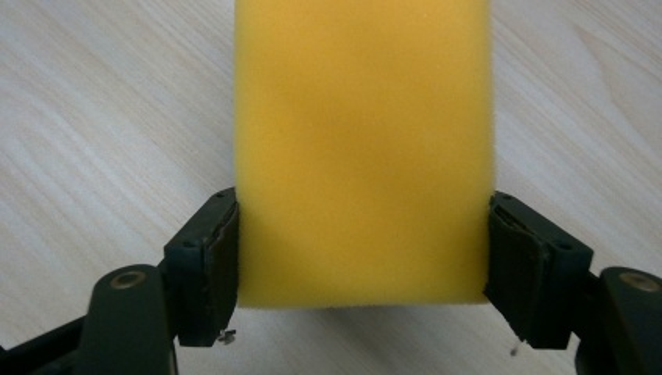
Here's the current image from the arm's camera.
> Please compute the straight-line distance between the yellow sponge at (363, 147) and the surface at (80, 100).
Approx. 130 mm.
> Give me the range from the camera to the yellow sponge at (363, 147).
Approx. 88 mm.
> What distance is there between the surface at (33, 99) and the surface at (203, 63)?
Approx. 73 mm.
